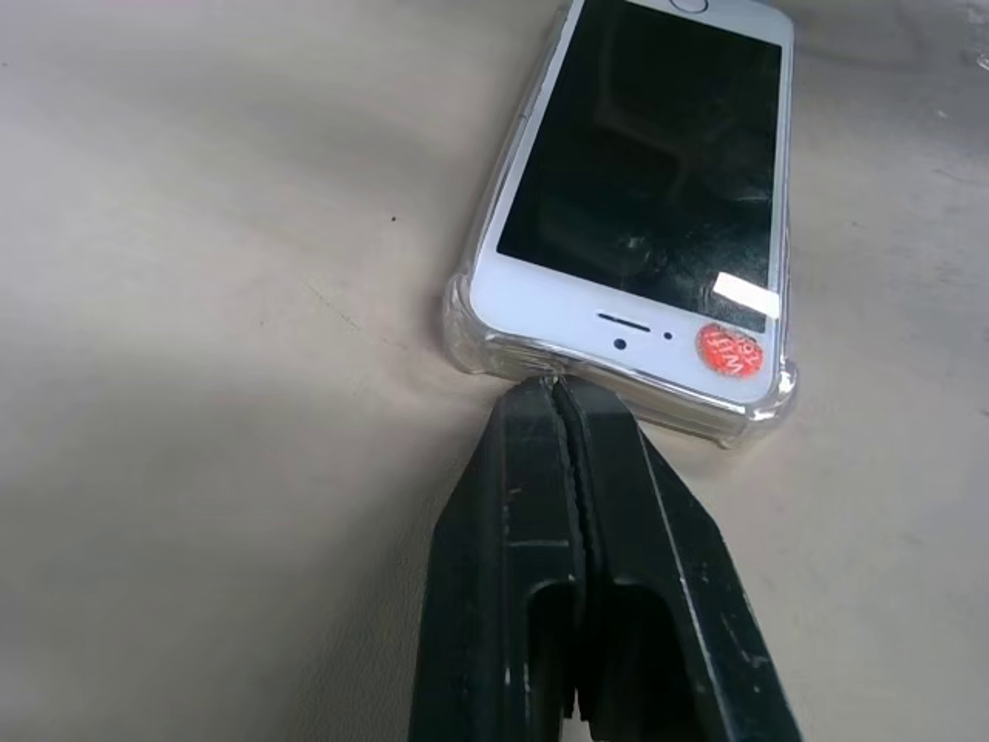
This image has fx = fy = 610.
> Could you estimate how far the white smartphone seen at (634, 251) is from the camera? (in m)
I'd estimate 0.11 metres.
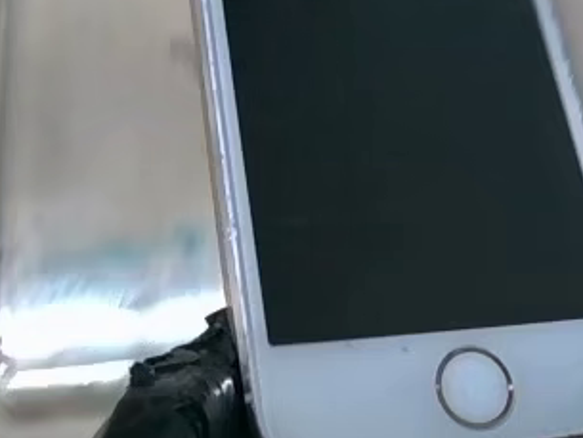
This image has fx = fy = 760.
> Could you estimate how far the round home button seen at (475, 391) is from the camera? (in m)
I'd estimate 0.10 metres.
